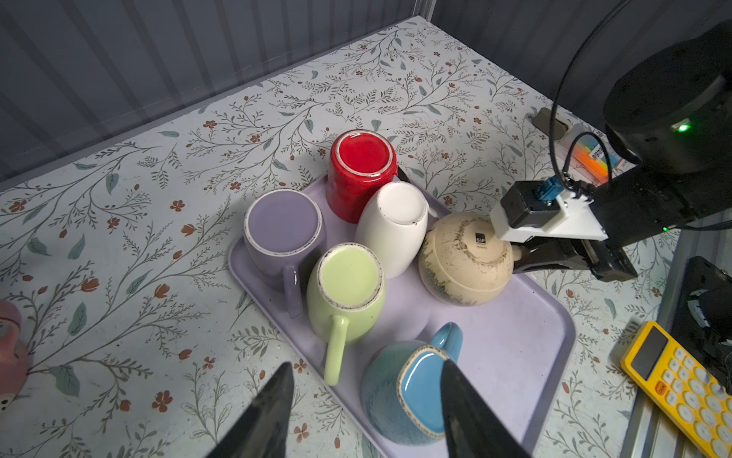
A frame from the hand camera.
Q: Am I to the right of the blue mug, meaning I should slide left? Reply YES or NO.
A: NO.
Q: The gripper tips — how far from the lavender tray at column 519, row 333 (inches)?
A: 12.1
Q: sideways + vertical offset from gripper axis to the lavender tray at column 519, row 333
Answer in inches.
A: right by 7.7, down by 6.5
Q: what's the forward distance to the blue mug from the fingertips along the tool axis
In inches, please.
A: 2.5
